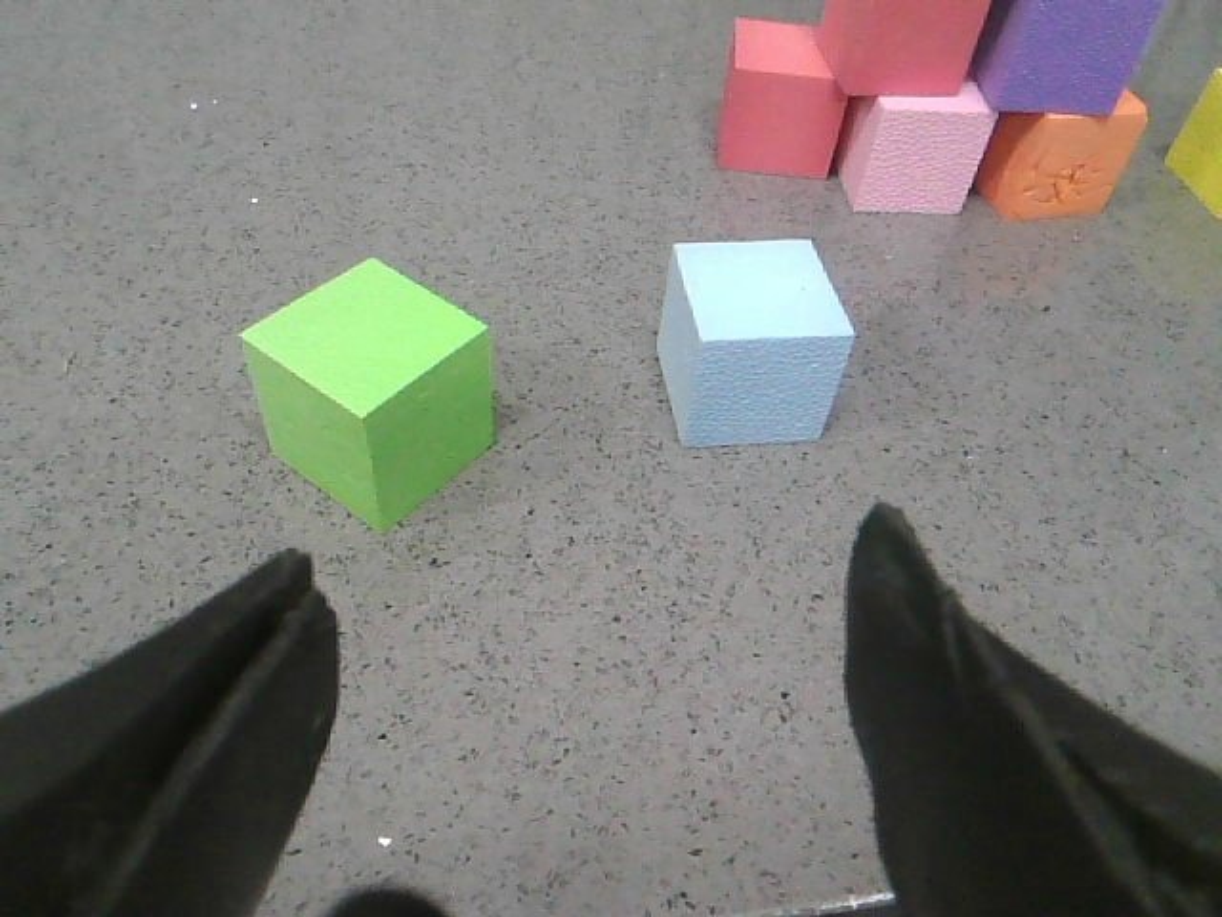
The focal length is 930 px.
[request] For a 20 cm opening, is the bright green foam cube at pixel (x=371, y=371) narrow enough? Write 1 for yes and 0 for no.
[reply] 1
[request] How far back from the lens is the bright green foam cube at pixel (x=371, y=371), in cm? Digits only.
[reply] 31.1
